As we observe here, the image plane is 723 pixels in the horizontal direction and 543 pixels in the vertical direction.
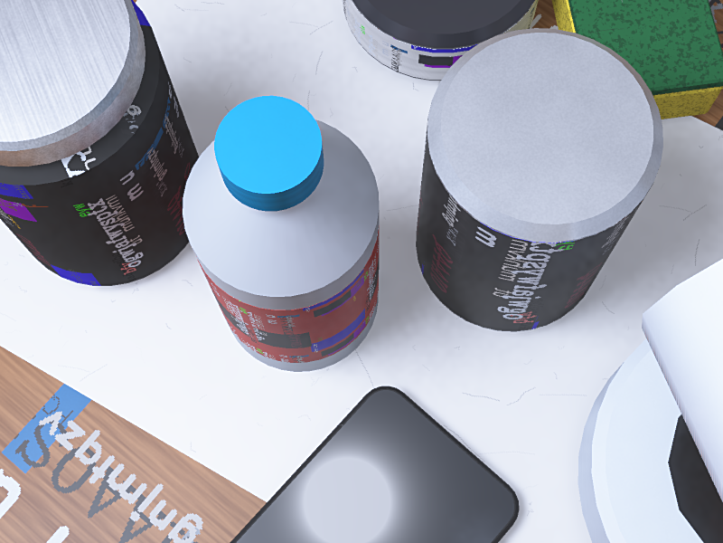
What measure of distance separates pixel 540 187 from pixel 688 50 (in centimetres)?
14.4

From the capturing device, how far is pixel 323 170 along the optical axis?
1.040 ft

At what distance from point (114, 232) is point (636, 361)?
0.631 ft

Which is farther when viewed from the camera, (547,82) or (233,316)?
(233,316)

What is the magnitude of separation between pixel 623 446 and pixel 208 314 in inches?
6.62

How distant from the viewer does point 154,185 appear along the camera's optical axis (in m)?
0.38

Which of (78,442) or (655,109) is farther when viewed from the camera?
(78,442)

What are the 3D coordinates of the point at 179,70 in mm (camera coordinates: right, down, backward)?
(-79, -87, -468)

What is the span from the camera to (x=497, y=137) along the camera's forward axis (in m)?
0.34

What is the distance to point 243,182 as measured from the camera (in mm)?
297

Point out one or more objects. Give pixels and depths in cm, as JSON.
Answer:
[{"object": "bottle", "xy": [286, 233], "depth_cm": 31.7}]

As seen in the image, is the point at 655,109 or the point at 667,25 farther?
the point at 667,25

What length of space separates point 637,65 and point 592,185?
0.404 feet

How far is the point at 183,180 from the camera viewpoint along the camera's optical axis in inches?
15.74

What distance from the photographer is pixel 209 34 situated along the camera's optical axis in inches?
18.65

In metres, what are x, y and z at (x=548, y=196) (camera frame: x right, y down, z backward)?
(0.057, -0.023, -0.328)

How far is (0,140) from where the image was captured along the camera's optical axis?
0.32m

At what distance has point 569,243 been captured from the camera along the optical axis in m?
0.33
